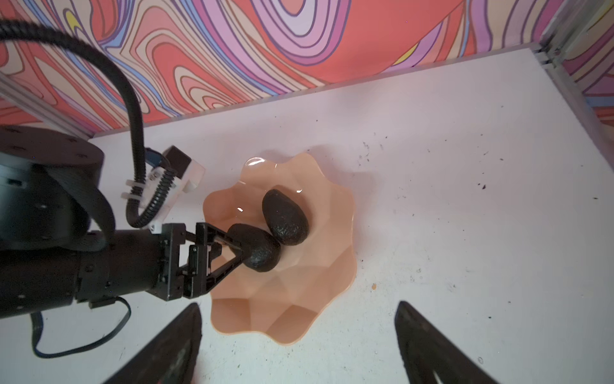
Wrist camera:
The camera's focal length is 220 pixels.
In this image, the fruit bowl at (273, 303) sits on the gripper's left.
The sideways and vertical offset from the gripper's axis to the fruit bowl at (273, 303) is 1.1 inches left and 7.1 inches down.
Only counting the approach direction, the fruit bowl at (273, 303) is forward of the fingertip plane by 5.5 inches.
